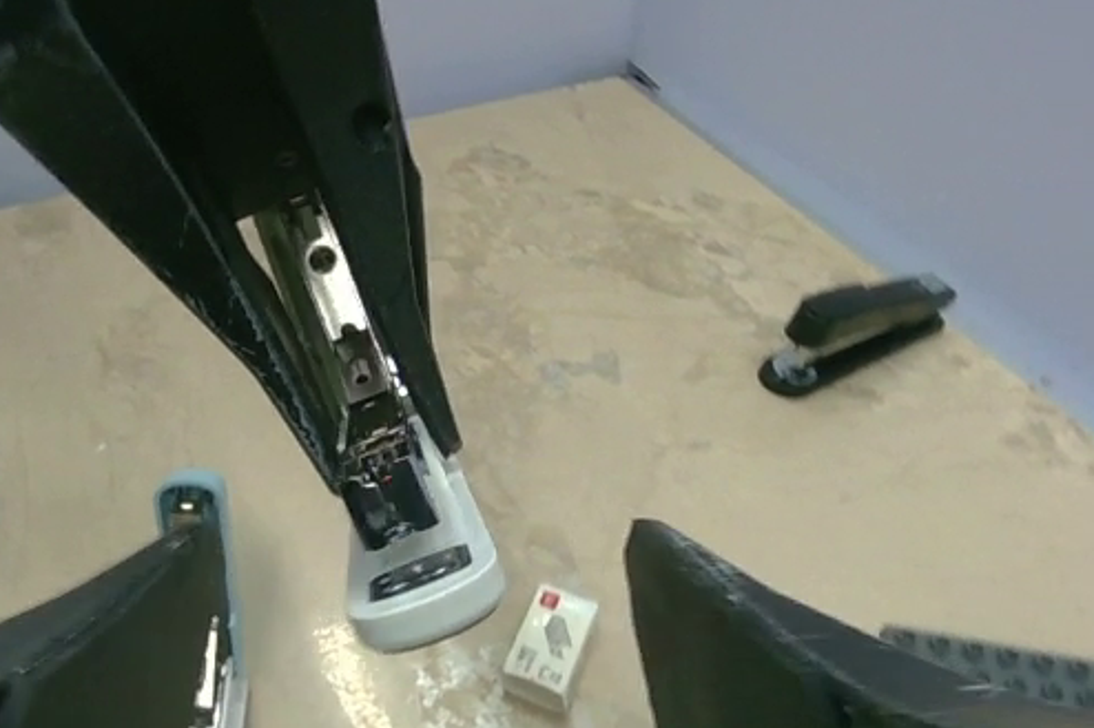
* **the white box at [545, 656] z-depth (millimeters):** 407
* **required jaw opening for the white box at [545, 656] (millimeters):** 32
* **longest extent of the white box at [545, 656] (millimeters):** 56
